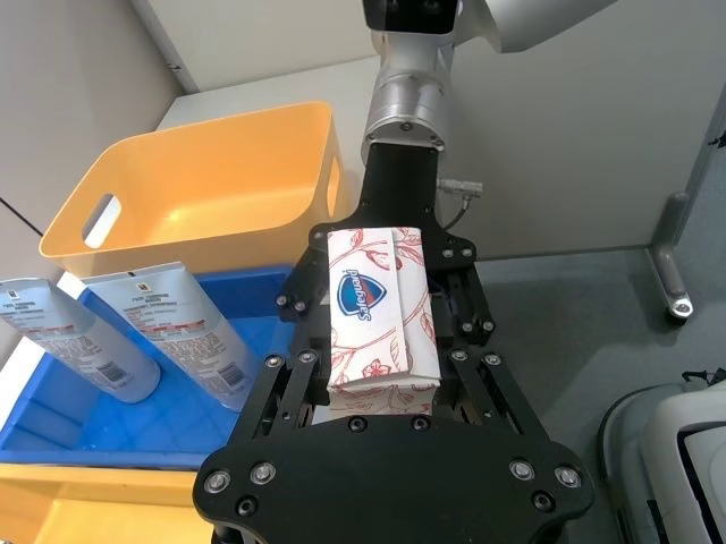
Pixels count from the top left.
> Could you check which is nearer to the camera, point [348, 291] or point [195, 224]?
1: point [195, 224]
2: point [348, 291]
2
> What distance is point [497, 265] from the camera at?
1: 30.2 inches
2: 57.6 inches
2
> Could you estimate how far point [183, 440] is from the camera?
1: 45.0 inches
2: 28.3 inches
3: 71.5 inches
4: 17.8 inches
4
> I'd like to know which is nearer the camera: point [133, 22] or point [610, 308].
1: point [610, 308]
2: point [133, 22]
2
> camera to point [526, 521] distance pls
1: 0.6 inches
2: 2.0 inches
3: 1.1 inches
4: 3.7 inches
4
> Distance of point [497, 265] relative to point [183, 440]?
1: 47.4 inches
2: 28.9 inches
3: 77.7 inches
1
